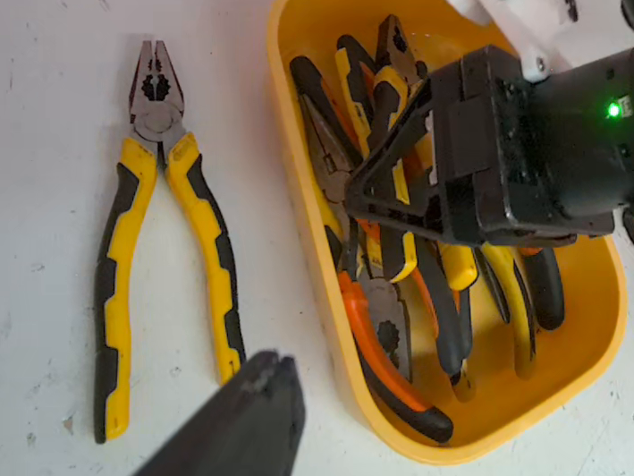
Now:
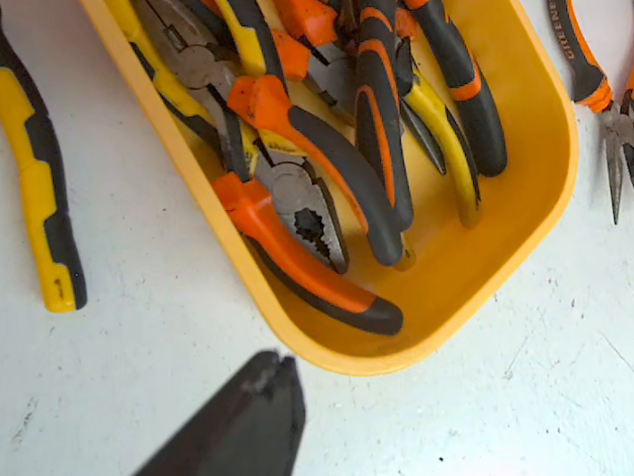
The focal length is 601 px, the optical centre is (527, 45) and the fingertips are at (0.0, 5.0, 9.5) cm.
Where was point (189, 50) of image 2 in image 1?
[337, 173]
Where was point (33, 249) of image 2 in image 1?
[214, 338]
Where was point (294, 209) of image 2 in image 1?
[380, 319]
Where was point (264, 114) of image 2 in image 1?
[375, 230]
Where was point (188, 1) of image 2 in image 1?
[342, 138]
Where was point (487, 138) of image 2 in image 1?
[548, 288]
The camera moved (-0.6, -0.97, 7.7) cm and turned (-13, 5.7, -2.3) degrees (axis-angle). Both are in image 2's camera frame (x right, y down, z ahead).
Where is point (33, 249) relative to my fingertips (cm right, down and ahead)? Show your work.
Same point in image 1: (214, 338)
Lens distortion: small
Corrected for the turn = (214, 338) rotated by (13, -5.7, 2.3) degrees = (154, 182)
Disparity in x = 154 − 33 = 121 px
Pixels from centre = 154 − 527 = -373 px
Depth = (focal length × move right − pixels from centre × move ahead) / disparity = (601 × (-0.6) − (-373) × 7.7) / 121 = (-360.6 − (-2872.1)) / 121 = 2511.5 / 121 = 20.8 cm
Right of the camera ≈ -17.2 cm
Down from the camera ≈ 6.6 cm
Offset = (right, down, depth) − fingertips = (-17.2, 6.6, 20.8) − (0.0, 5.0, 9.5) = (-17.2, 1.6, 11.3) cm
Between the fingers? no
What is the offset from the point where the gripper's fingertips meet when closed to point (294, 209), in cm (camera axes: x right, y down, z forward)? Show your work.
Same point in image 1: (380, 319)
Lens distortion: small, but non-square pixels can throw off triangulation
Estimated depth ≈ 25.6 cm
Right of the camera ≈ -10.0 cm
Down from the camera ≈ 6.6 cm
Offset = (right, down, depth) − fingertips = (-10.0, 6.6, 25.6) − (0.0, 5.0, 9.5) = (-10.0, 1.6, 16.1) cm
Between the fingers? no
